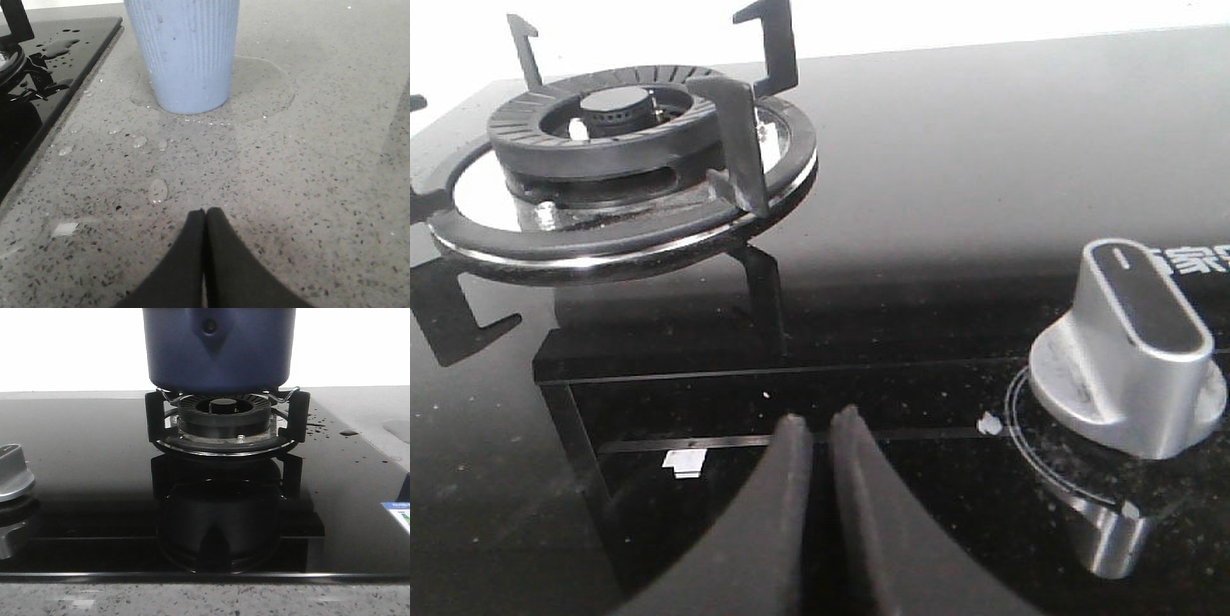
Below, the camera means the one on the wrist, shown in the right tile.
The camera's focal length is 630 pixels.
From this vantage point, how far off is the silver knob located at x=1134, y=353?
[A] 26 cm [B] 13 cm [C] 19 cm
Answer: B
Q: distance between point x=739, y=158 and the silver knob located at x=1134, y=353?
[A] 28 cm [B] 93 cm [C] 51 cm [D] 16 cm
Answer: D
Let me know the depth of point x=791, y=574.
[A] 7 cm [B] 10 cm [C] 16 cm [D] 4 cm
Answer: A
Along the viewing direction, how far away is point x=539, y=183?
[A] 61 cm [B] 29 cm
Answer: B
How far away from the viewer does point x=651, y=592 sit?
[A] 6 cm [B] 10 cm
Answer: A
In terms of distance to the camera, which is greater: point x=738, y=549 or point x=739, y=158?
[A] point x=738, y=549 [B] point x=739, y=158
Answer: B
